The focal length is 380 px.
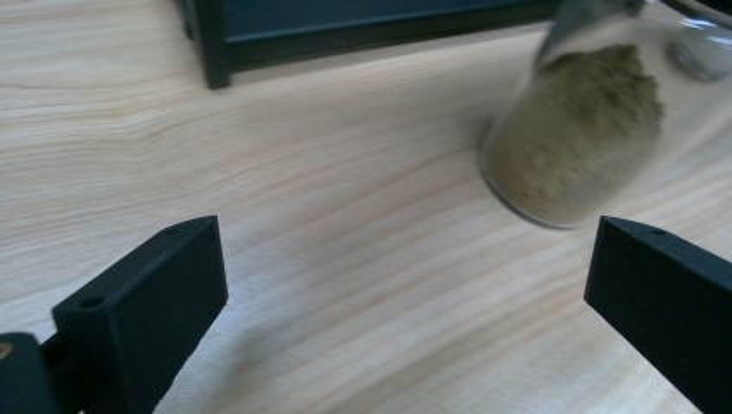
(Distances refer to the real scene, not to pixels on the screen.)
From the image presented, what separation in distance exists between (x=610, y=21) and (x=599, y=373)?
0.388 ft

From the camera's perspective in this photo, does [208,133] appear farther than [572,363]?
Yes

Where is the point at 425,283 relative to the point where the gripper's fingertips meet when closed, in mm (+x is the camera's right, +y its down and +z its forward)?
(13, 21, 28)

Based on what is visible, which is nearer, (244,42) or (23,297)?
(23,297)

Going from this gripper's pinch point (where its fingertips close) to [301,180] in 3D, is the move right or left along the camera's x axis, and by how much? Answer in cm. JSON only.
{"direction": "left", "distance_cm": 3.6}

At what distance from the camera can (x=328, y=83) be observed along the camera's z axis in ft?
0.61

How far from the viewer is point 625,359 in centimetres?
13.8

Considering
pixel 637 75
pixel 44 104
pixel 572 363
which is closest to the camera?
pixel 637 75

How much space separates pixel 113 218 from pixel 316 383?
0.304ft

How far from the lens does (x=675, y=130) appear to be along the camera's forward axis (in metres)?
0.12

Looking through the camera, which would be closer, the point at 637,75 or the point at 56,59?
the point at 637,75

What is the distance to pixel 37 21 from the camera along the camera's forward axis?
183 mm

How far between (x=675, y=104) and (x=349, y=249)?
0.12 metres

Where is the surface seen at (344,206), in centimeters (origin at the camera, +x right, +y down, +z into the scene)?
(-0.9, -0.1, 15.3)

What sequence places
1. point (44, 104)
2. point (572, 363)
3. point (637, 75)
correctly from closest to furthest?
1. point (637, 75)
2. point (572, 363)
3. point (44, 104)

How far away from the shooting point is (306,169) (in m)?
0.16

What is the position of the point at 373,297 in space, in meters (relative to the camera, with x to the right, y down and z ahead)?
(0.003, 0.032, 0.135)

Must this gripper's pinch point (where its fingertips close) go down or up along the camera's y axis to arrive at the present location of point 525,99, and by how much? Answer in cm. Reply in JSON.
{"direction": "up", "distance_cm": 5.0}

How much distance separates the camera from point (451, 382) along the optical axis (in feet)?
0.41

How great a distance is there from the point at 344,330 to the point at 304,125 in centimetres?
9.3

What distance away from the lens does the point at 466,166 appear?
0.17 metres

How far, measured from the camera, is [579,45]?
12.1 cm

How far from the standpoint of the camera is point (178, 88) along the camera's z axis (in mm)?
170

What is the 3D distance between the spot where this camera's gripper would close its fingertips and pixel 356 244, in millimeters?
35

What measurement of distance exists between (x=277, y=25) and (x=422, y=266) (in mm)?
126

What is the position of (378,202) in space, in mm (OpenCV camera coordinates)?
(5, -2, 156)
